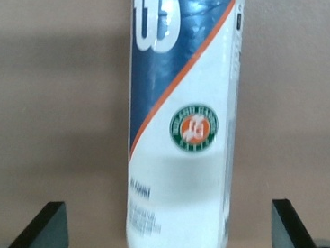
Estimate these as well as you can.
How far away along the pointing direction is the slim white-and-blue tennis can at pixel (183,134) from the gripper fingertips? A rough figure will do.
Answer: Approx. 0.04 m.
